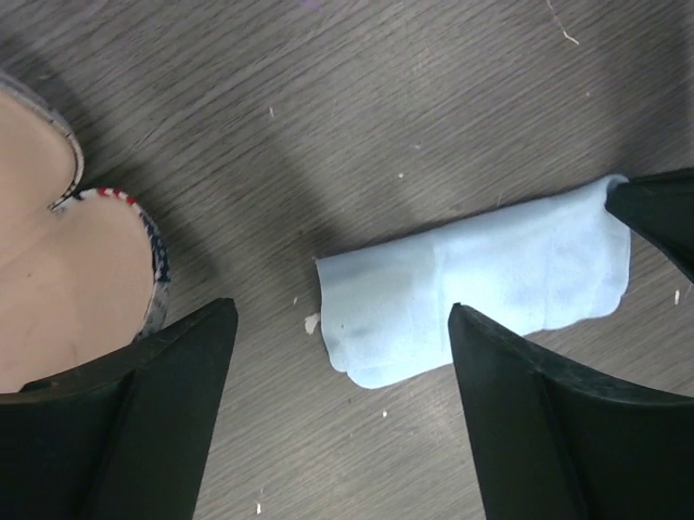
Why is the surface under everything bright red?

It isn't red; it is a greyish-brown surface with a wood-grain look.

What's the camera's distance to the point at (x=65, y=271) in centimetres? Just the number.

14

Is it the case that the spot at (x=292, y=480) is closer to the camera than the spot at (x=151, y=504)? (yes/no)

No.

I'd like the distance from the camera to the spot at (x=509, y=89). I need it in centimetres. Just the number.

15

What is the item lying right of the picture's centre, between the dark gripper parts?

A folded light blue cloth

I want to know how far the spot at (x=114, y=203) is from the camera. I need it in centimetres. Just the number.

13

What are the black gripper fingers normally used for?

They are used to grasp and hold objects so they can be picked up or moved.

